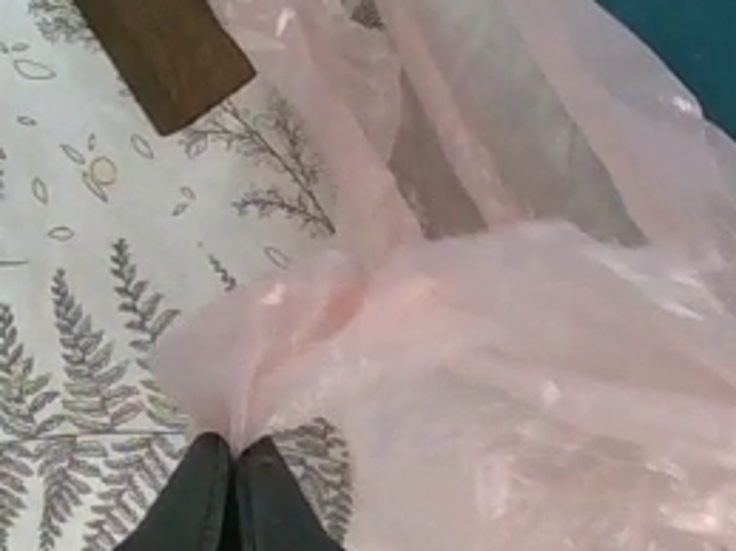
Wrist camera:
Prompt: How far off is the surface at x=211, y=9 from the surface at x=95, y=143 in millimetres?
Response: 49 mm

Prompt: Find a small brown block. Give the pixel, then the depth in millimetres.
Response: x=149, y=9, 321 mm

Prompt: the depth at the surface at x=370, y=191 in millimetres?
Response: 356 mm

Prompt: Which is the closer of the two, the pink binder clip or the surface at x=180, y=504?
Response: no pink binder clip visible

